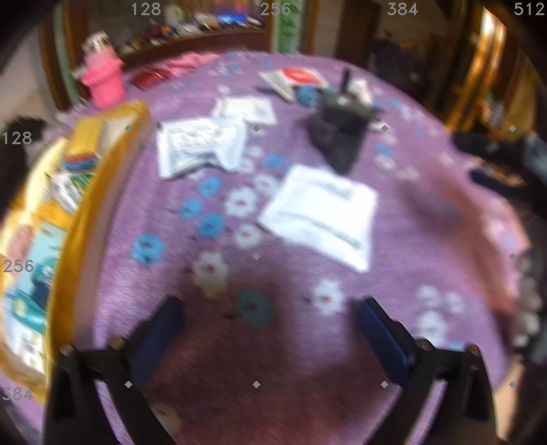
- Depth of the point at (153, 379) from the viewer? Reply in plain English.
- The z-distance from the camera to the point at (153, 379) is 82 mm.
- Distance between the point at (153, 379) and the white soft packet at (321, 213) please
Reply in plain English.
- The distance separating the point at (153, 379) and the white soft packet at (321, 213) is roughly 150 mm.
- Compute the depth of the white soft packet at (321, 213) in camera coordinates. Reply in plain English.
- From where the picture was taken, the white soft packet at (321, 213) is about 144 mm away.
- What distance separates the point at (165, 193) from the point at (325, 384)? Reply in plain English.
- The actual distance between the point at (165, 193) and the point at (325, 384) is close to 171 mm.
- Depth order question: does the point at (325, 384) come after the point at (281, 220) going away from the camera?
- no
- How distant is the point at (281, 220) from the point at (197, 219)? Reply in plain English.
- The actual distance between the point at (197, 219) and the point at (281, 220) is close to 58 mm.
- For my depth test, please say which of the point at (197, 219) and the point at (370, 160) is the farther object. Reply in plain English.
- When the point at (197, 219) and the point at (370, 160) are compared by camera distance, the farther is the point at (370, 160).
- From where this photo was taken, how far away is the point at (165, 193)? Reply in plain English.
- The estimated depth of the point at (165, 193) from the camera is 150 mm.
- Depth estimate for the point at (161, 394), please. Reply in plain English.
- Seen from the camera, the point at (161, 394) lies at a depth of 78 mm.
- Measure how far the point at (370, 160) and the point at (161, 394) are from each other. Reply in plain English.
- The direct distance between the point at (370, 160) and the point at (161, 394) works out to 258 mm.
